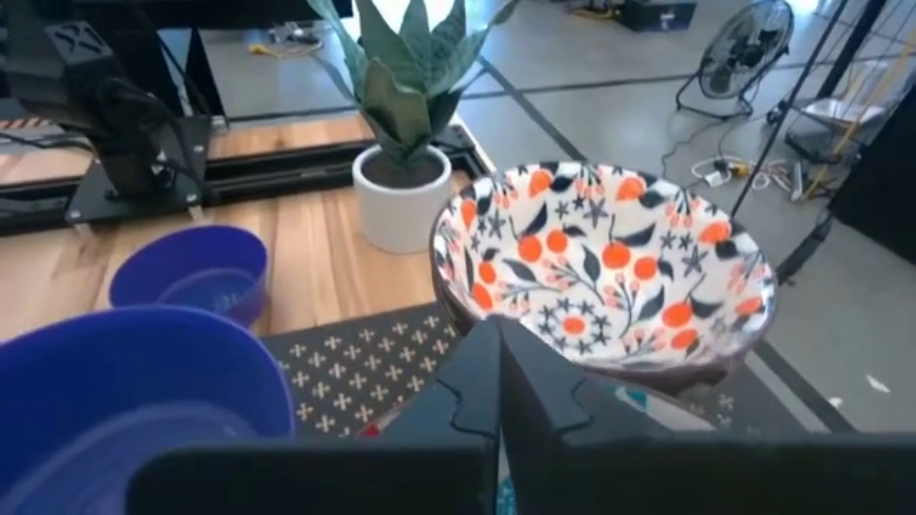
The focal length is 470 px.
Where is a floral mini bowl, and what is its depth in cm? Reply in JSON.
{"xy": [601, 272], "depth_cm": 21.8}
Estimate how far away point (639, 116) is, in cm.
268.2
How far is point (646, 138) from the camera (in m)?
2.497
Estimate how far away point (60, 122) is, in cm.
41.0
